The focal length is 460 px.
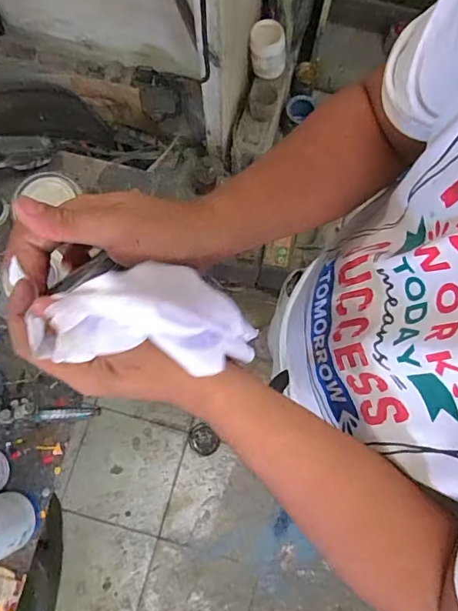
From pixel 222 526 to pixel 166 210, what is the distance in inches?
50.75

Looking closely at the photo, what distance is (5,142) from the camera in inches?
29.28

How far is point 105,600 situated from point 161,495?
316 mm

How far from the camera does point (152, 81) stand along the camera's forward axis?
1.386 metres

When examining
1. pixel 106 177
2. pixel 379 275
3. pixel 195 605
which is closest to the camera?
pixel 379 275

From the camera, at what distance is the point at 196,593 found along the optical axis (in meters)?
1.339

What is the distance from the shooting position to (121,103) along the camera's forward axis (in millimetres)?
1505

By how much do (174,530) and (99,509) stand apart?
230 millimetres

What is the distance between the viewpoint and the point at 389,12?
5.282 ft

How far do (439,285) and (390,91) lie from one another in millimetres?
168

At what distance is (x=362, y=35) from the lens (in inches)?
63.00

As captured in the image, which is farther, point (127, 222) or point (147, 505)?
point (147, 505)

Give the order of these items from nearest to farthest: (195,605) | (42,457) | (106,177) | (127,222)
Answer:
(127,222), (42,457), (106,177), (195,605)

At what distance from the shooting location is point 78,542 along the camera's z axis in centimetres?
134.6

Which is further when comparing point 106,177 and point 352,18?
point 352,18

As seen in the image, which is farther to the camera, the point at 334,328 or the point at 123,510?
the point at 123,510

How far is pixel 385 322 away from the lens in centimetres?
32.5

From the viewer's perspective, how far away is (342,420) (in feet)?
1.248

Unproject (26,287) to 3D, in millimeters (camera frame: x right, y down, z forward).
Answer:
(-126, -11, 291)

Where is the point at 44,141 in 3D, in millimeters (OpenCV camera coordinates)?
(-320, -284, 806)

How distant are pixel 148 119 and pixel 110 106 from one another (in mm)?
140

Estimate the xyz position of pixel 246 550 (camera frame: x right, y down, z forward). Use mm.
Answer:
(54, 727, 1361)

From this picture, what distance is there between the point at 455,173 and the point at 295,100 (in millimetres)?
1451
